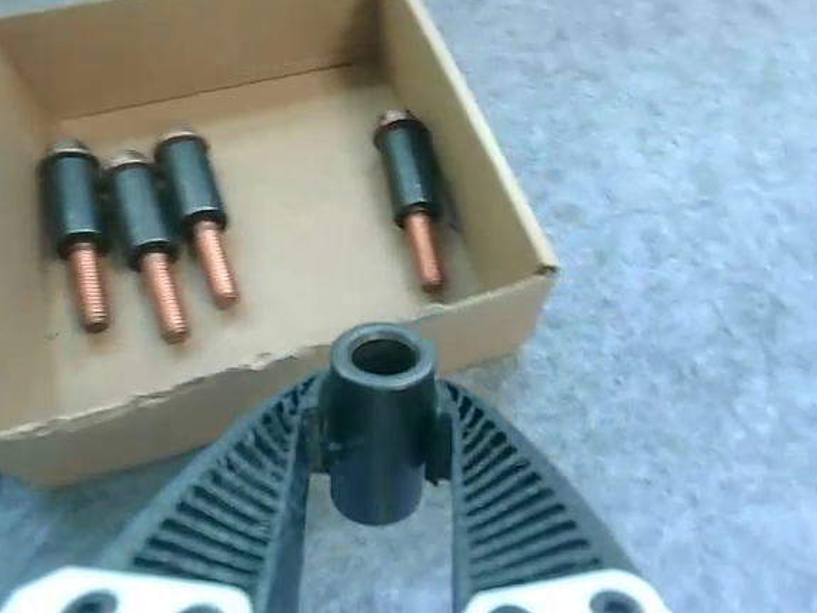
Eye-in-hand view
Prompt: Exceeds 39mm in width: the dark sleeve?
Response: no

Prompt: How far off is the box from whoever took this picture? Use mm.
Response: about 194mm

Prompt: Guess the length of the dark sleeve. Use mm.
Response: about 40mm

